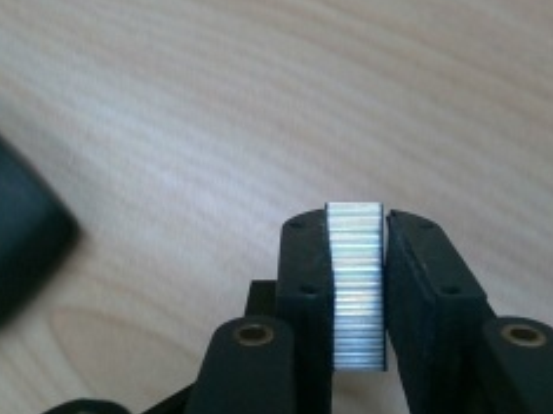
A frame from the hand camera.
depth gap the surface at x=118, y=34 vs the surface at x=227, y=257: 3.1 cm
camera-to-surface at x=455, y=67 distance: 14.9 cm
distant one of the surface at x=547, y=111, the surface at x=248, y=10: the surface at x=248, y=10
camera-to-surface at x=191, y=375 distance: 12.6 cm
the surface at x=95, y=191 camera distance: 14.7 cm
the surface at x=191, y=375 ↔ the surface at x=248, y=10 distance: 11.1 cm
